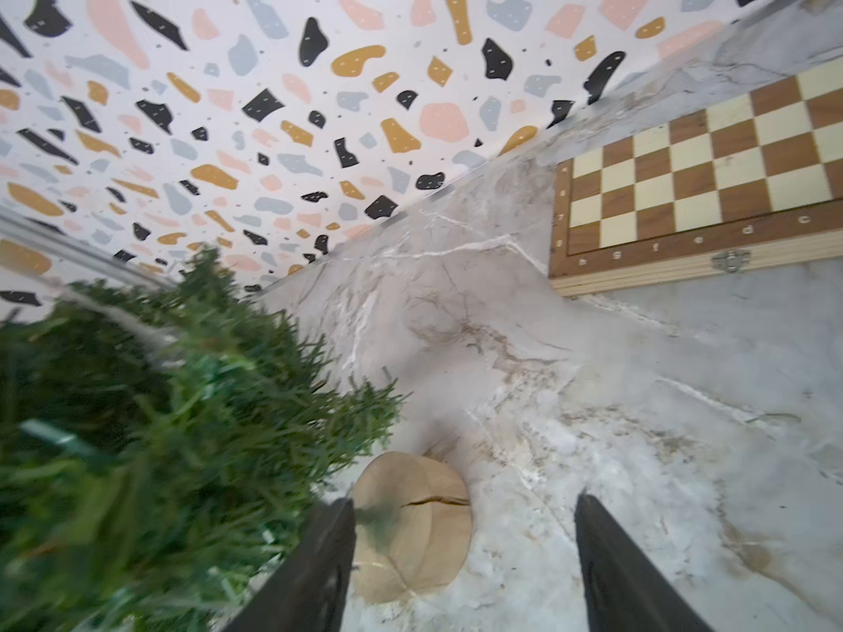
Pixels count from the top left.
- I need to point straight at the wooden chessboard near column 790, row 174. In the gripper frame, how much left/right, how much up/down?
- right: 7.8 inches; up: 2.5 inches
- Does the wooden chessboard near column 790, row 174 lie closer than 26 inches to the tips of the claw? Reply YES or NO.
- YES
